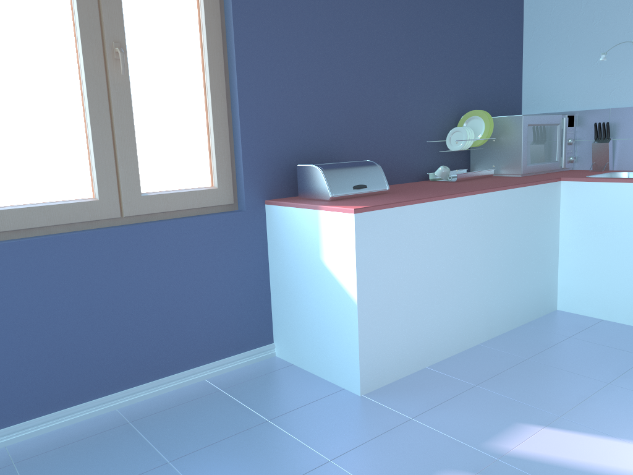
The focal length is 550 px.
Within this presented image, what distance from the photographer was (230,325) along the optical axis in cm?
247

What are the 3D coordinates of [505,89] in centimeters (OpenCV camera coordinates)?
(125, -98, 361)

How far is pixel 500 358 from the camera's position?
97.8 inches

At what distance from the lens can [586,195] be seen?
290 cm

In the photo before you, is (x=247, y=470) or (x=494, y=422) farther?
(x=494, y=422)

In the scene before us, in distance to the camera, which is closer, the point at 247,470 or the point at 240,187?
the point at 247,470

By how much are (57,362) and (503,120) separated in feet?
8.58

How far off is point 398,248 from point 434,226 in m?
0.24

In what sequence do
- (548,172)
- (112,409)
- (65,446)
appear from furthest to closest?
(548,172), (112,409), (65,446)

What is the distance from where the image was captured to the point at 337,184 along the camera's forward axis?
2.37 m

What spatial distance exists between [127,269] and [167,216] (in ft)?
0.94

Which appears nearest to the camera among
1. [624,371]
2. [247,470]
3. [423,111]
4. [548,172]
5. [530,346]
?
[247,470]

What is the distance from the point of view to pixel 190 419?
2.06m

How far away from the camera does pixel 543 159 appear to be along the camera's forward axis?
330 centimetres

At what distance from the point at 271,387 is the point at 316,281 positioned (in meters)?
0.48

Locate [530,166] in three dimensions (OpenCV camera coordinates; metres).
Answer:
(1.25, -0.41, 3.20)

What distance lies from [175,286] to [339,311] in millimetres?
688

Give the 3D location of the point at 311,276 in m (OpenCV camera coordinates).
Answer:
(-0.02, 0.17, 2.32)

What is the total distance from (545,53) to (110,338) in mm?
3143

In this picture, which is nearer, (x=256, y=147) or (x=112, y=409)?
(x=112, y=409)

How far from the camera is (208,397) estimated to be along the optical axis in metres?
2.23

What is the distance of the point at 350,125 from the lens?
9.16 ft

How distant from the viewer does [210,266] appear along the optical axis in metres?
2.37
